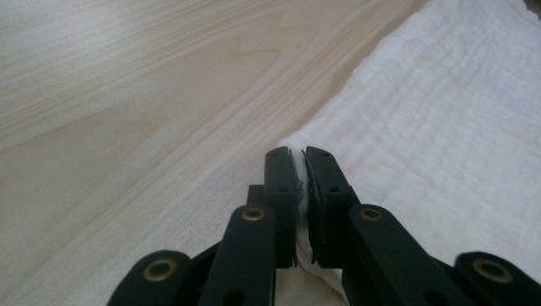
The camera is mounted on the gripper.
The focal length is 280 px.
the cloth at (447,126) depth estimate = 14.7 centimetres.
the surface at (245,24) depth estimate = 16.4 centimetres.
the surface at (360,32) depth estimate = 18.4 centimetres.
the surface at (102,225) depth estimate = 9.5 centimetres.
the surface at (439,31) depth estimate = 20.1 centimetres.
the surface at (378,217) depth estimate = 6.7 centimetres.
